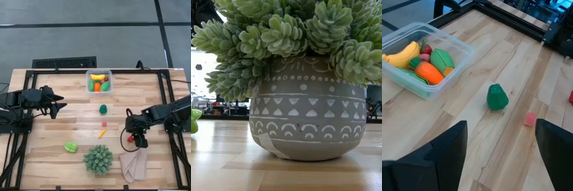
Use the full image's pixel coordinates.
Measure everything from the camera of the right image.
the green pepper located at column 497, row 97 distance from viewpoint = 36.8cm.
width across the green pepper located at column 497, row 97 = 4.4cm.
